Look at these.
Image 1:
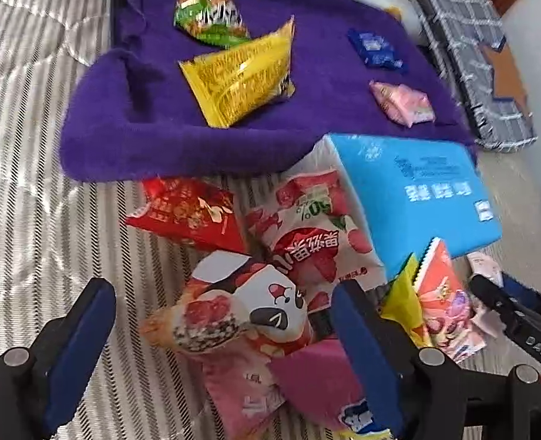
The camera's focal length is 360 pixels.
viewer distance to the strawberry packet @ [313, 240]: 7 in
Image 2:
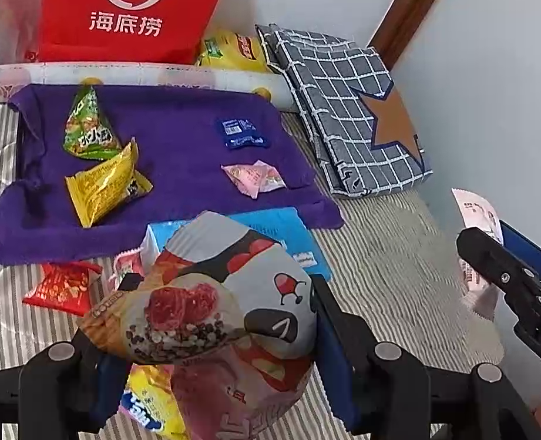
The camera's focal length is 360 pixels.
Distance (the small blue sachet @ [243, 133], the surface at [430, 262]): 14 in
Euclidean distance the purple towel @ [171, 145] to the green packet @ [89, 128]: 4 in
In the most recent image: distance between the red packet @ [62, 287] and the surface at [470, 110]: 29 in
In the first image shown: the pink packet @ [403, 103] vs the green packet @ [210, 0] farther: The pink packet
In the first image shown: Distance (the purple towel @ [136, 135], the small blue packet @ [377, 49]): 12 in
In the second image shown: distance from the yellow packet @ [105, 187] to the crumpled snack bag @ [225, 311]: 10 in
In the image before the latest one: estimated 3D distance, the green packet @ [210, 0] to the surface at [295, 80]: 4 in
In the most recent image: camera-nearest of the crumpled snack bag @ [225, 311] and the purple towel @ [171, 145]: The crumpled snack bag
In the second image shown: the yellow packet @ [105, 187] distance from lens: 12 in
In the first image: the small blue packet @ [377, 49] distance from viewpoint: 14 in
